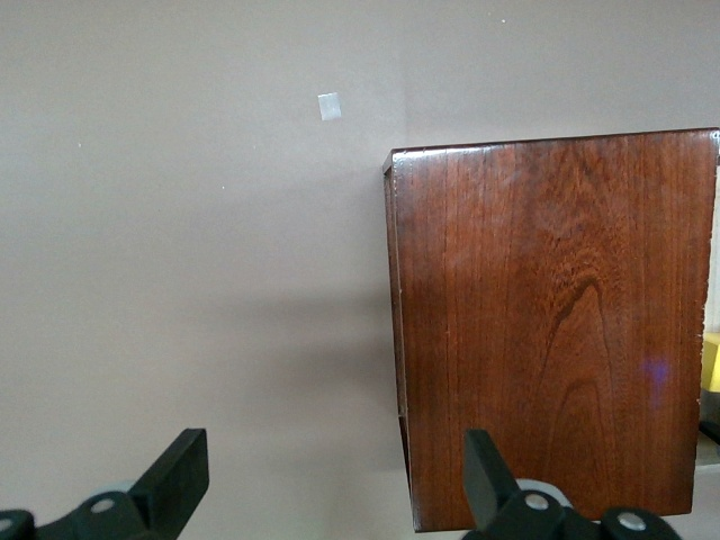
Quick check: fingertips to the box at <550, 315>, along the approach axis, how far in centimetres? No need to be exact.
about 20 cm

Across and up/down, how far is the box at <550, 315> from where the TCP is pointing in centimetres? No need to be exact.
right 17 cm, up 1 cm

